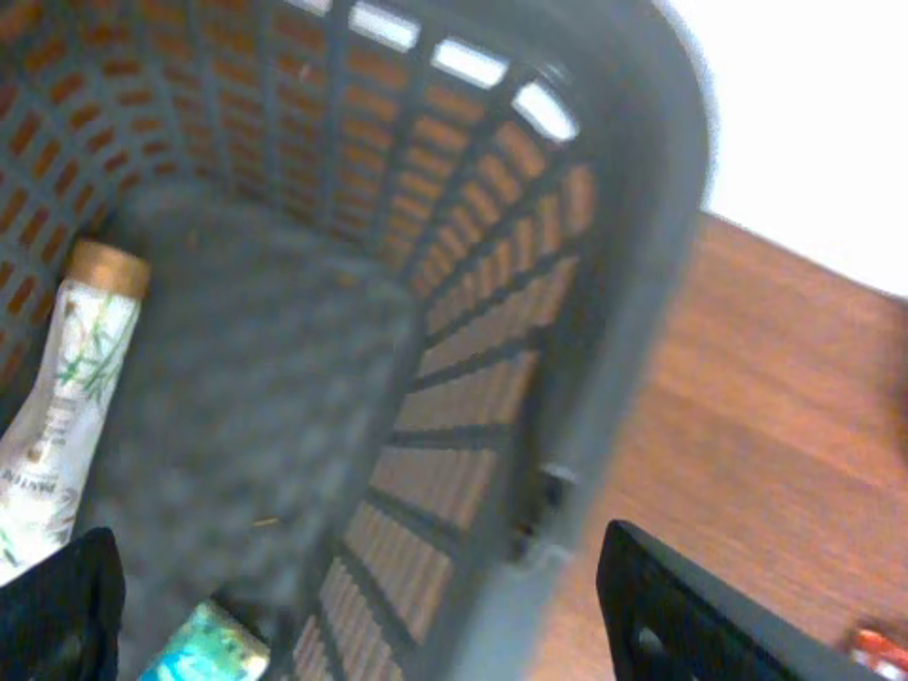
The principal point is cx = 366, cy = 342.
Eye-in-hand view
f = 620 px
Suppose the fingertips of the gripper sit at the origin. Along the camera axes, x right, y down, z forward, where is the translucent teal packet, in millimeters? (-84, 142, 252)
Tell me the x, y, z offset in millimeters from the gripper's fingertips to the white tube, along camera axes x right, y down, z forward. (-202, 72, 252)
